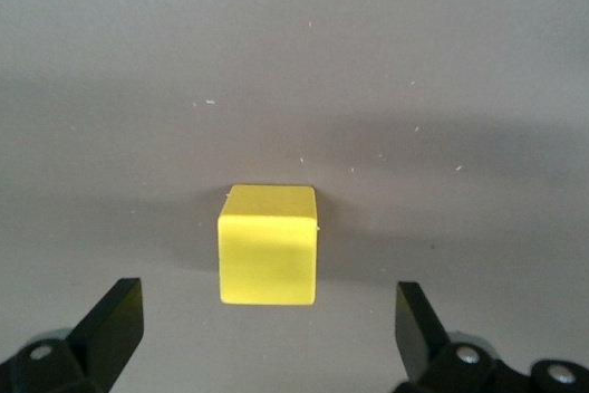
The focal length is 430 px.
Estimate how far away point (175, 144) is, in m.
0.257
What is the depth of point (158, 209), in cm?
26.6
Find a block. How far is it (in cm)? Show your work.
Position in the image: (267, 246)
Edge pixels: (267, 185), (267, 304)
Apparent size = 304 − 185 = 119 px
True size ≈ 6.5 cm
Distance from the camera = focal length × true size ÷ apparent size = 430 × 6.5 ÷ 119 = 23.5 cm
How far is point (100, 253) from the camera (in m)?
0.274
